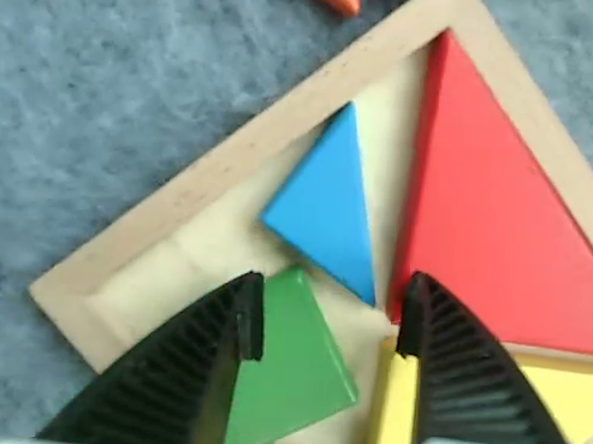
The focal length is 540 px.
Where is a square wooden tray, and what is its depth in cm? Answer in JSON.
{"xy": [190, 237], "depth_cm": 12.7}
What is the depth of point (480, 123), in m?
0.121
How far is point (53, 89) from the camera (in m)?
0.123
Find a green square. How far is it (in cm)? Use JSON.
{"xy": [302, 384], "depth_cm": 12.5}
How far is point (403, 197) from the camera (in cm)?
13.0
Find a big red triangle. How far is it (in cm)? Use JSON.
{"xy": [490, 228], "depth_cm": 12.4}
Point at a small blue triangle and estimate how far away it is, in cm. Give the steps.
Location: (315, 211)
Edge pixels: (261, 215), (365, 204)
Span in the image = √((365 − 261)² + (215 − 204)²) = 105 px
Real span ≈ 2.3 cm
Depth = focal length × real span ÷ span in the image = 540 × 2.3 ÷ 105 = 11.8 cm
